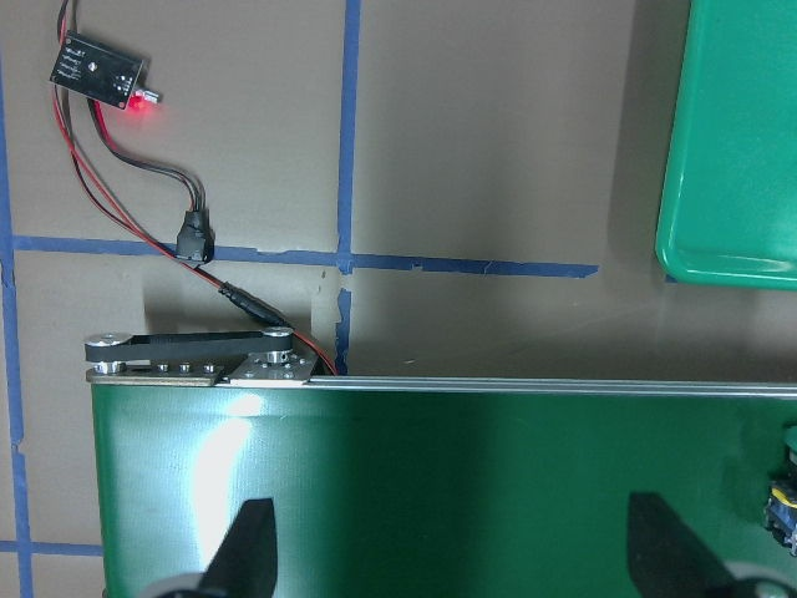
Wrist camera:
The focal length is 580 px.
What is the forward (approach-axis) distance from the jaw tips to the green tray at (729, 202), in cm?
That'd be 27.2 cm.
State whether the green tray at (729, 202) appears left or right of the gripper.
From what I can see, right.
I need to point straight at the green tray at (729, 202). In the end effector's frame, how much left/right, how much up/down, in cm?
You'd move 22.2 cm to the right and 9.9 cm up.
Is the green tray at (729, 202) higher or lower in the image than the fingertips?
In the image, the green tray at (729, 202) appears higher than the fingertips.
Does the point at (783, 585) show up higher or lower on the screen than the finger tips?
The point at (783, 585) is lower in the picture.
